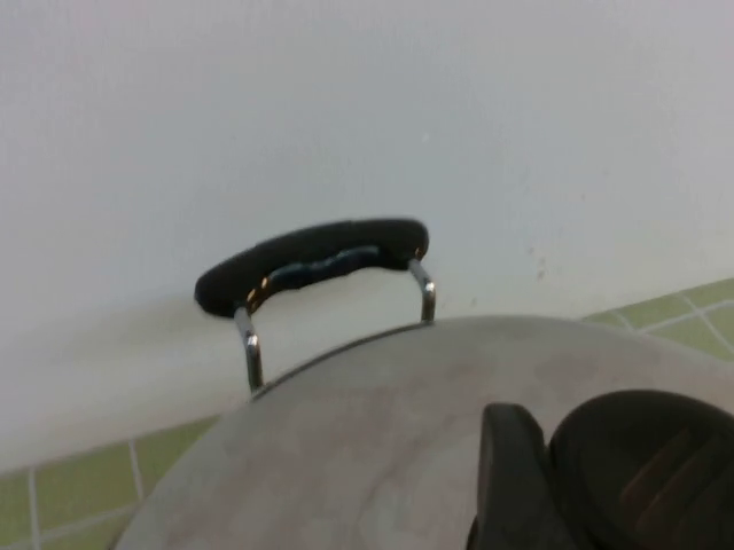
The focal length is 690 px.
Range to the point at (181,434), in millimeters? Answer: 428 millimeters
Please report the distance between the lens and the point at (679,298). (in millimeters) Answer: 524 millimeters
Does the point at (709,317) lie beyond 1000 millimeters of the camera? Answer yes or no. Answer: No
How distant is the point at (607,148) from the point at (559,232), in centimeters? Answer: 5.8 centimeters
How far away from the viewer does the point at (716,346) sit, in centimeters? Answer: 47.9 centimeters
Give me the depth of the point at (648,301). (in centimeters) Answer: 51.8 centimeters
